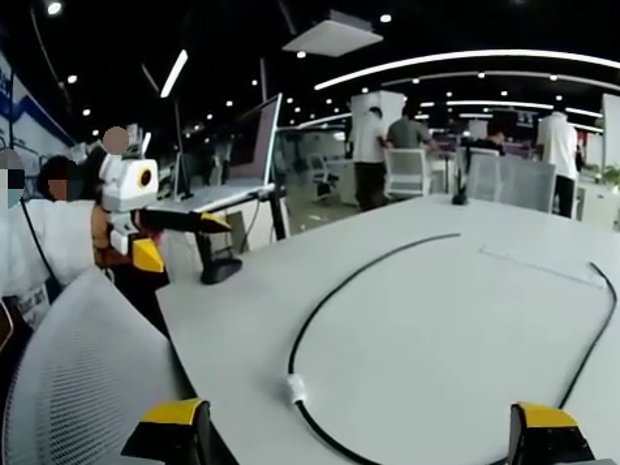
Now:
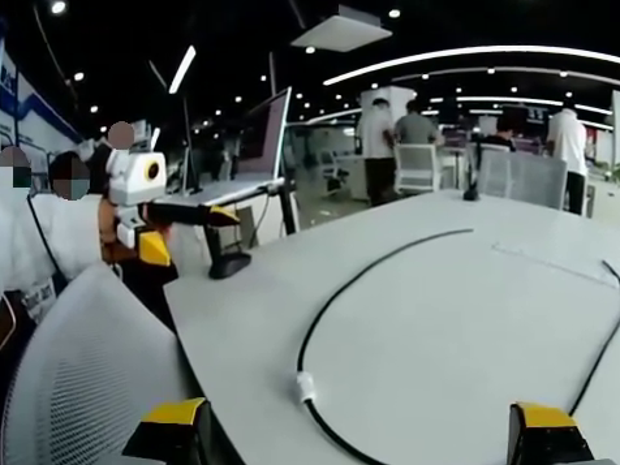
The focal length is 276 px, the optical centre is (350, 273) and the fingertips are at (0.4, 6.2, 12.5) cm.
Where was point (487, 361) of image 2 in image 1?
[476, 363]
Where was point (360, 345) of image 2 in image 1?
[349, 349]
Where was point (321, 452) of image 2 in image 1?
[313, 452]
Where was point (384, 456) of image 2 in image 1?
[374, 455]
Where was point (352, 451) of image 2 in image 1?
[343, 450]
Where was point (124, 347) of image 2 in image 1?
[119, 351]
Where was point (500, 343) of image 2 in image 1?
[488, 345]
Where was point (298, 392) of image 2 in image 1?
[289, 394]
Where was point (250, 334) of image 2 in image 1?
[242, 338]
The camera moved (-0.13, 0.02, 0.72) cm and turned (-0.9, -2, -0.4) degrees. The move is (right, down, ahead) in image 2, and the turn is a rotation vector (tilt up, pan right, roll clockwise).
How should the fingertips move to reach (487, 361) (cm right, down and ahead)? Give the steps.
In image 1: (476, 363)
Lens distortion: too large to triangulate
Depth ≈ 26.3 cm
Right of the camera ≈ 14.9 cm
Down from the camera ≈ 9.5 cm
Offset = (right, down, depth) - fingertips = (14.9, 9.5, 26.3) - (0.4, 6.2, 12.5) = (14.5, 3.3, 13.8) cm
Is that point where the fingertips would close? no
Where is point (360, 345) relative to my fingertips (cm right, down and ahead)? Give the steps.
In image 1: (349, 349)
Lens distortion: small
Corrected for the turn = (349, 349) rotated by (0.9, 2, 0.4) degrees = (358, 344)
Disparity in x = 358 - 360 = -2 px, too small to triangulate
Depth ≈ 31.1 cm
Right of the camera ≈ 1.1 cm
Down from the camera ≈ 8.3 cm
Offset = (right, down, depth) - fingertips = (1.1, 8.3, 31.1) - (0.4, 6.2, 12.5) = (0.7, 2.1, 18.6) cm
Is that point where the fingertips would close? no
